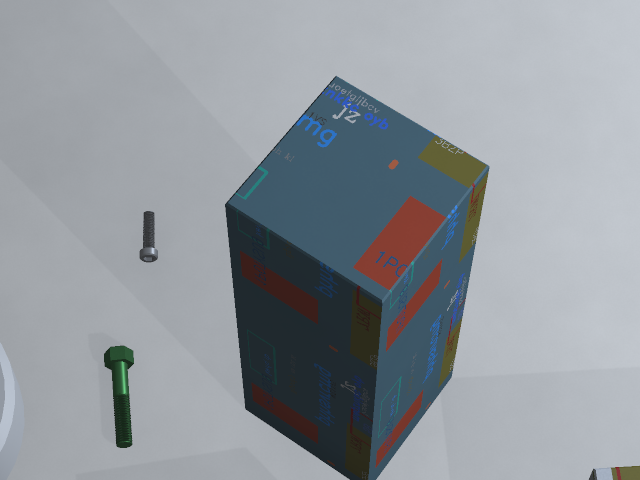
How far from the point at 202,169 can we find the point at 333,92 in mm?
226

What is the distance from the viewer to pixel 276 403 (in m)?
0.736

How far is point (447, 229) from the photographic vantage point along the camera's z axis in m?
0.604

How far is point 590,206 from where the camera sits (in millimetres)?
827

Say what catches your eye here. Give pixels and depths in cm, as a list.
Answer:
- bolt [148, 238]: 80.9 cm

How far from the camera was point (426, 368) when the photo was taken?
0.714 meters

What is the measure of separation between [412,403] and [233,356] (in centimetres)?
10.3

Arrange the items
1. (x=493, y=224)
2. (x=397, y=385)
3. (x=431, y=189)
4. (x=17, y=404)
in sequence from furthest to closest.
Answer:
(x=493, y=224)
(x=17, y=404)
(x=397, y=385)
(x=431, y=189)

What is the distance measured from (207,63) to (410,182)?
11.54 inches

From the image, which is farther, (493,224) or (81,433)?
(493,224)

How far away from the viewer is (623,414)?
77.1 centimetres

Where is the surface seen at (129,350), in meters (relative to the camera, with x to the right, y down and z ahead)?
(-0.093, 0.054, 0.777)

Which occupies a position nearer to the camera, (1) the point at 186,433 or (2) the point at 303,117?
(2) the point at 303,117

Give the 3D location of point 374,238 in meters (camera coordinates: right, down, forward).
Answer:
(0.020, -0.001, 0.591)

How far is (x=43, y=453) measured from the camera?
2.496ft

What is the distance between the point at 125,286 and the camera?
80.4cm

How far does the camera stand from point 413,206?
0.598 m

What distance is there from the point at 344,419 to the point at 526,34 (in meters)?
0.285
